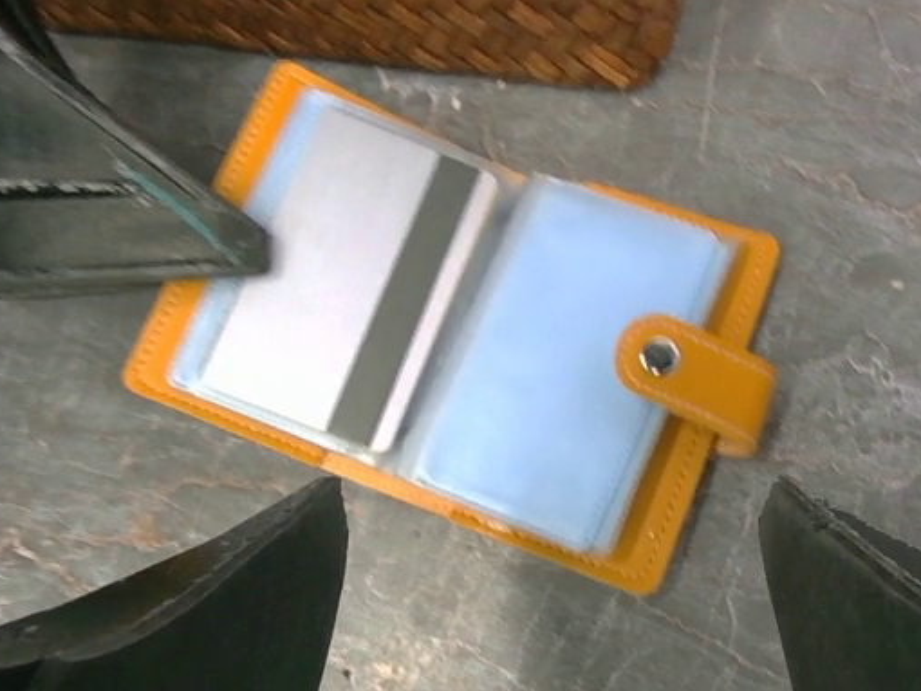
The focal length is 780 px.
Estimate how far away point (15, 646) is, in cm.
7.1
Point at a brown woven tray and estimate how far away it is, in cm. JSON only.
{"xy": [573, 27], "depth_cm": 21.8}
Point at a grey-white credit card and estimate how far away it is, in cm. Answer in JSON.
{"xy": [371, 202], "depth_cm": 21.9}
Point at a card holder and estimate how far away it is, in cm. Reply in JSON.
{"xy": [562, 428], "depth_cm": 20.5}
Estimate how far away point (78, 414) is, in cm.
24.6
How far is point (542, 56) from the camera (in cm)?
23.3
